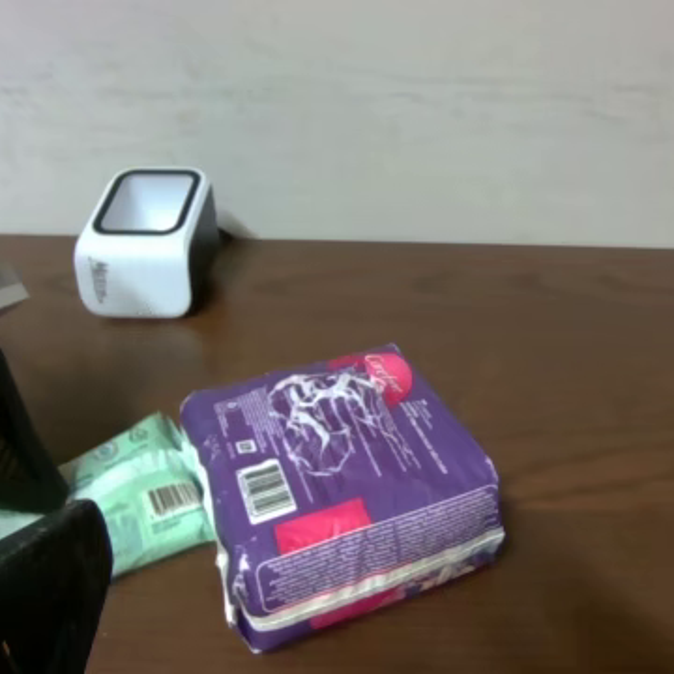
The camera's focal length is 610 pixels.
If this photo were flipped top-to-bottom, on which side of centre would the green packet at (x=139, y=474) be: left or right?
left
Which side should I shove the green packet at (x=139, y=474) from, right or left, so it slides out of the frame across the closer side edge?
right
